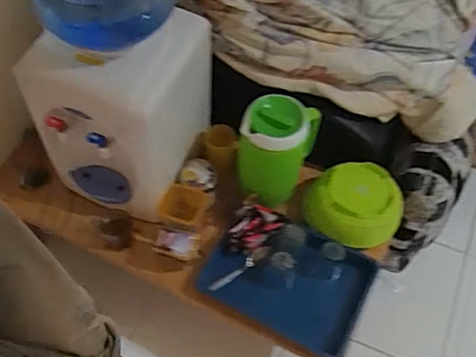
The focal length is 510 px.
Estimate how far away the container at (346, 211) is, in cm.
121.0
